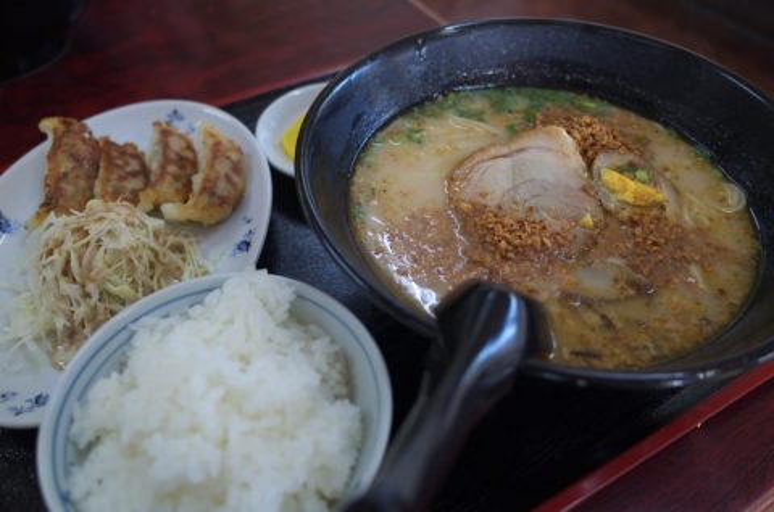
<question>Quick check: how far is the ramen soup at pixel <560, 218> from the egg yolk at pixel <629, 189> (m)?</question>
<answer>0.035 metres</answer>
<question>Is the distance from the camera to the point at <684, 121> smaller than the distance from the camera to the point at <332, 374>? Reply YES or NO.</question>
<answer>NO</answer>
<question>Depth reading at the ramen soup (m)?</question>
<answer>0.383 metres</answer>
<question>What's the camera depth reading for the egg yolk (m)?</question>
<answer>0.390 metres</answer>
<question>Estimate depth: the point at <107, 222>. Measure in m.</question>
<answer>0.407 metres</answer>
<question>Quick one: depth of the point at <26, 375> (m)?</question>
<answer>0.371 metres</answer>
